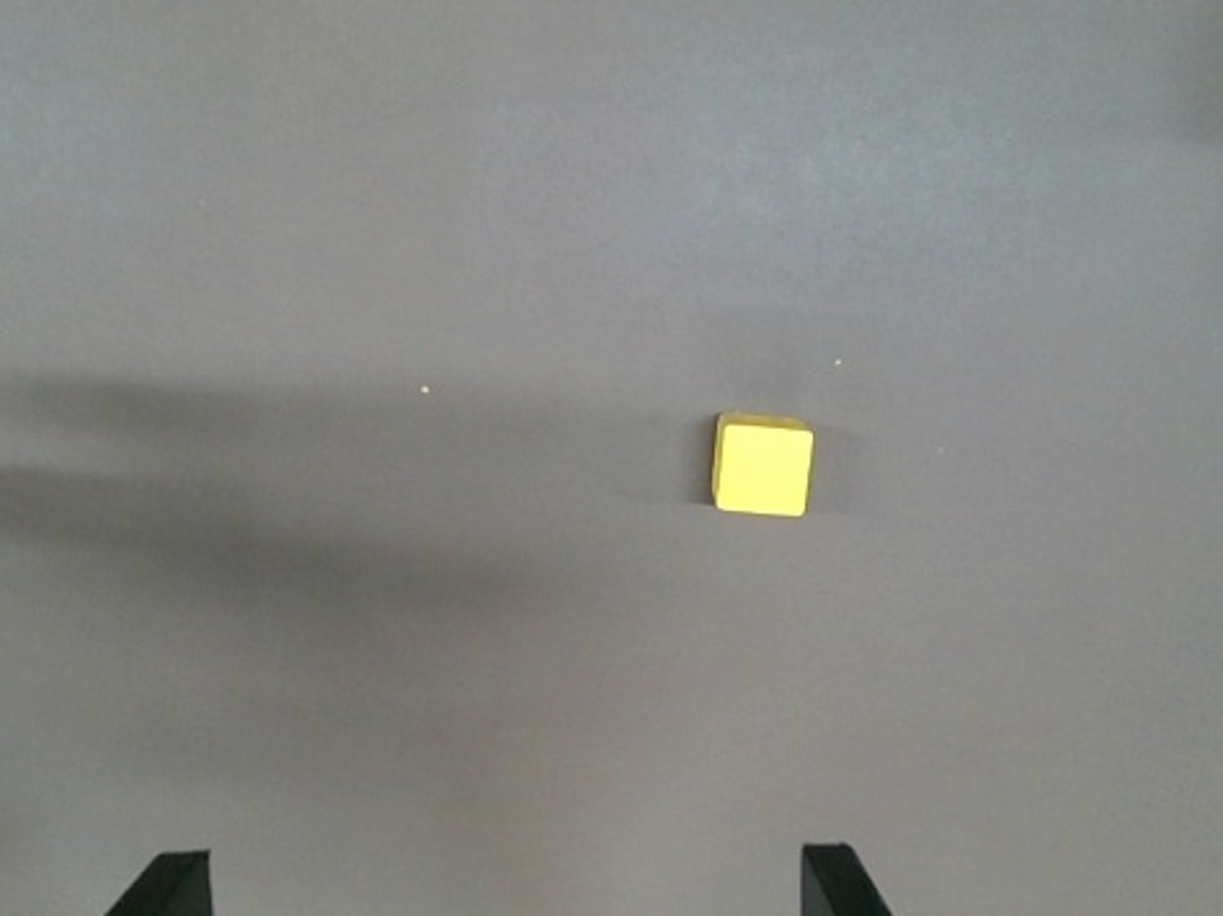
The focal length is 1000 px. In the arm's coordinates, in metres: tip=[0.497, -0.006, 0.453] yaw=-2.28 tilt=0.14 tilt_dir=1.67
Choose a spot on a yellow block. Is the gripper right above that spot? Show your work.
Yellow block: at (765, 452)
Spot straight below the gripper: (622, 437)
Gap right in the picture ≈ 0.081 m
Gap up in the picture ≈ 0.000 m
Picture right, in the arm's axes = (cos(yaw), sin(yaw)) = (cos(-2.28), sin(-2.28)) = (-0.651, -0.759)
Picture up, in the arm's axes = (-sin(yaw), cos(yaw)) = (0.759, -0.651)
Move = gap right * picture right + gap up * picture up = 0.081 * (-0.651, -0.759) + 0.000 * (0.759, -0.651) = (-0.053, -0.061) m
Target = tip + move = (0.497, -0.006) + (-0.053, -0.061) = (0.444, -0.067) m
Distance to move = sqrt((-0.053)^2 + (-0.061)^2) = 0.081 m
Lined up (within 0.02 m)? 0.081 >= 0.02, so no
